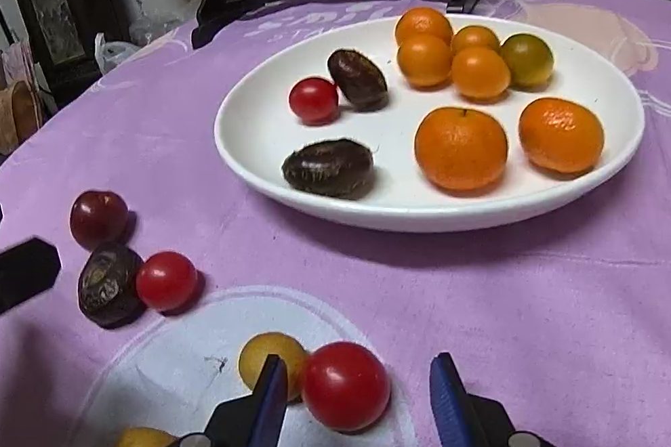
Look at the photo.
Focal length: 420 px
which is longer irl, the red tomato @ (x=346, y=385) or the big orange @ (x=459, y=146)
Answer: The big orange
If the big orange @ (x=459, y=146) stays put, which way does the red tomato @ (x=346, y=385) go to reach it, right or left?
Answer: Right
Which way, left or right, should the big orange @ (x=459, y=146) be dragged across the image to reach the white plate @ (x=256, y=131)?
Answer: Left
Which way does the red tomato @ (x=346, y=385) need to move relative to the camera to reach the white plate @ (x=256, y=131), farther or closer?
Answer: Farther
